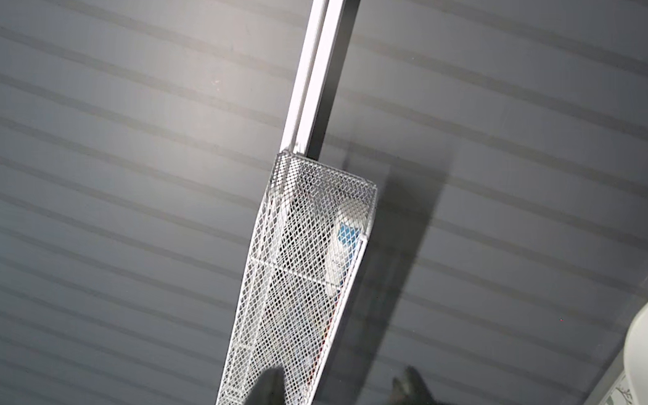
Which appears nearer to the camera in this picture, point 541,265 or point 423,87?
point 423,87

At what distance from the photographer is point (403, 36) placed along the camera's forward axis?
1.377 feet

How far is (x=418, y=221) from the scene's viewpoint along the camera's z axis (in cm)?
51.4

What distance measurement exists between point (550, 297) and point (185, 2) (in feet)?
1.80

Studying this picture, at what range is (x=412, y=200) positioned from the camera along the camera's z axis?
50.3cm

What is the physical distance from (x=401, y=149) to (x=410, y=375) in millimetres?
396

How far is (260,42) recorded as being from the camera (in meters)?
0.45

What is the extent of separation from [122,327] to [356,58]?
541 millimetres

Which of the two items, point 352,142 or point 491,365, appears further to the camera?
point 491,365

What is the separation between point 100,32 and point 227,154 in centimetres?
19.5

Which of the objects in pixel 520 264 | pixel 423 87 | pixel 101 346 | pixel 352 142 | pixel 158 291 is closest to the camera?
pixel 423 87

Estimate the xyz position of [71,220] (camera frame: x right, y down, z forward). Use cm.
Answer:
(-35.7, 2.1, 61.1)

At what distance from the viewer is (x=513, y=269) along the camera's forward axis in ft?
1.71

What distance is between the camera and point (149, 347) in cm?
70.2

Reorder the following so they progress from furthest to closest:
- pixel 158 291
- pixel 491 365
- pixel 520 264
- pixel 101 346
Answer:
pixel 101 346 > pixel 158 291 > pixel 491 365 > pixel 520 264

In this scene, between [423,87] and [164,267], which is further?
[164,267]

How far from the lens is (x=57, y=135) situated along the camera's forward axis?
0.55m

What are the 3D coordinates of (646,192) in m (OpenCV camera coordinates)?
(0.358, -0.011, 0.447)

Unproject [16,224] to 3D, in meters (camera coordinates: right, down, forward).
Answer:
(-0.450, 0.027, 0.635)

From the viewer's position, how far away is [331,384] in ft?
2.19

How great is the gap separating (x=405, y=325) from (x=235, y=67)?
1.283 ft

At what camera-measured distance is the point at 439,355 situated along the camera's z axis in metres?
0.60

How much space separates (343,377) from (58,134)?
509mm
